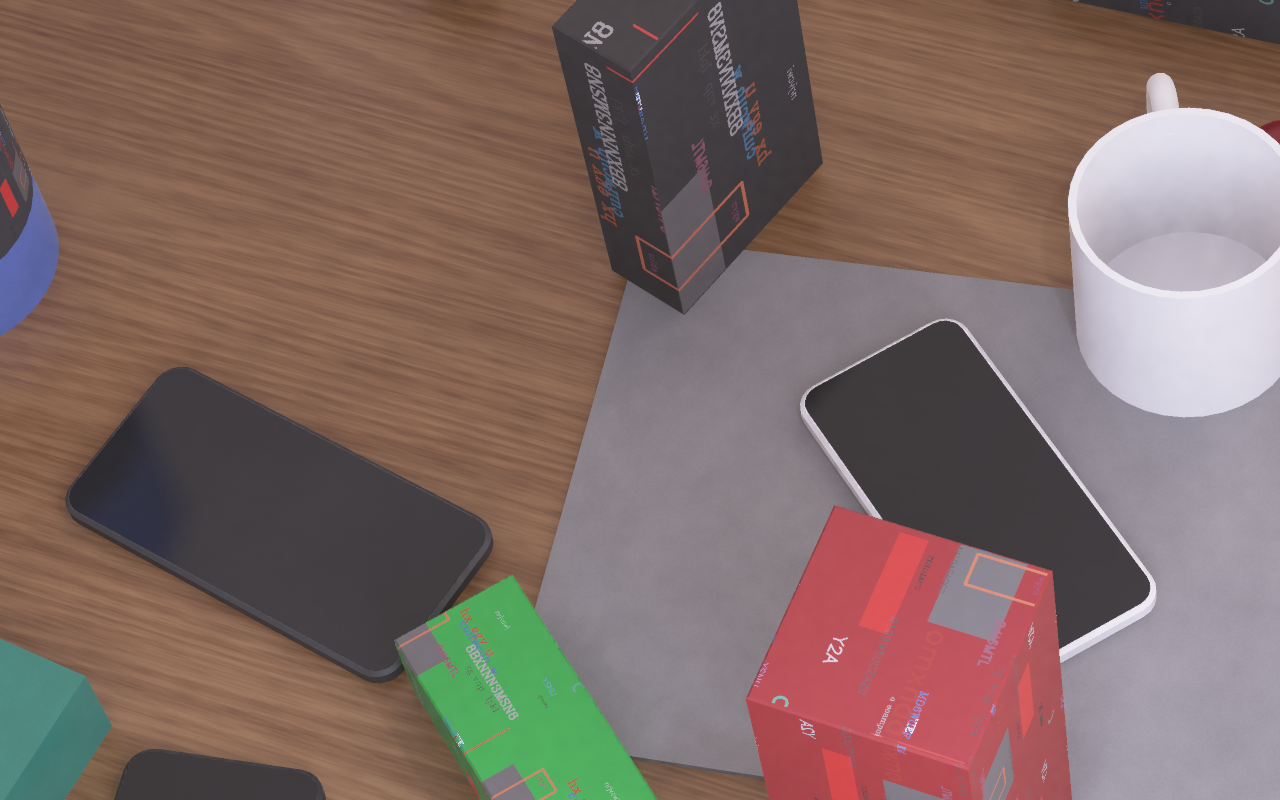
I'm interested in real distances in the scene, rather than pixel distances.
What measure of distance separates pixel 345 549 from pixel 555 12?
26.9 centimetres

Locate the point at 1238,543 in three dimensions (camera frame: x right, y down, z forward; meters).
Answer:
(0.221, 0.053, 1.406)

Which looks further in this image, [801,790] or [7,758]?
[7,758]

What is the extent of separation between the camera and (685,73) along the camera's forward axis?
4.572 feet

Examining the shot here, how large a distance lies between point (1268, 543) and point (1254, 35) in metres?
0.235

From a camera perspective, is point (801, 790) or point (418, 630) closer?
point (801, 790)

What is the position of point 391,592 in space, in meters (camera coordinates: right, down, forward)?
(-0.094, 0.073, 1.436)

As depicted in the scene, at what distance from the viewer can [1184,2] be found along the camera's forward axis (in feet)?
5.007

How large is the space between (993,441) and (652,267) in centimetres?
15.1

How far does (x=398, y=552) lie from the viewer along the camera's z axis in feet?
4.742

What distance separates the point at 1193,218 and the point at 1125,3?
0.116 meters

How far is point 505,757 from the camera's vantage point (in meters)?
1.355

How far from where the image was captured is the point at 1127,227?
1.465 meters

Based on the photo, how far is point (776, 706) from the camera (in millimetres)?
1163

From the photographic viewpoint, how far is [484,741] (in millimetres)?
1360

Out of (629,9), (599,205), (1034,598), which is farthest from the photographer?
(599,205)

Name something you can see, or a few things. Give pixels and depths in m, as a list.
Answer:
- box (688, 129): 1.417 m
- phone (279, 522): 1.460 m

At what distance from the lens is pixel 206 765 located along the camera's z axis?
1407 mm
